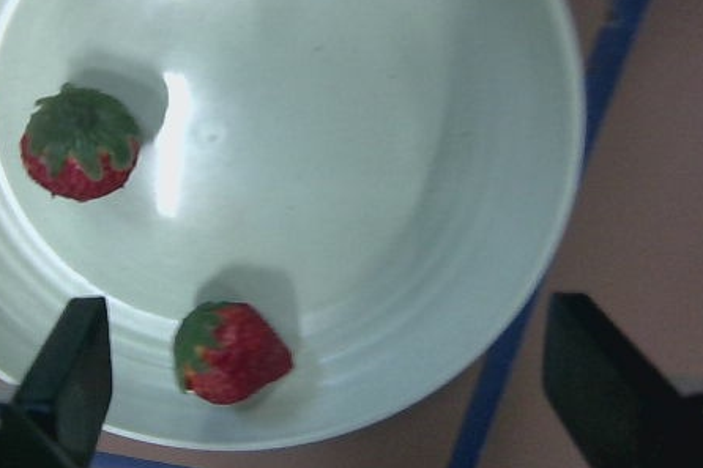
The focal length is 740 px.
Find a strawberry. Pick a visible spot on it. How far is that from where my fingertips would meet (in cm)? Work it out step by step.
Where the fingertips would meet: at (326, 317), depth ≈ 15.9 cm
Strawberry: at (230, 353), depth ≈ 22.8 cm
Forward = object depth - fingertip depth = 22.8 - 15.9 = 6.9 cm
Right of the fingertips ≈ -2.4 cm
Down from the fingertips ≈ 2.8 cm
Distance = sqrt(forward^2 + right^2 + down^2) = sqrt(6.9^2 + (-2.4)^2 + 2.8^2) = 7.8 cm
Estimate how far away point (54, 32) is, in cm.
20.1
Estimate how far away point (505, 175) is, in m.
0.206
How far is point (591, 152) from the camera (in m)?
0.208
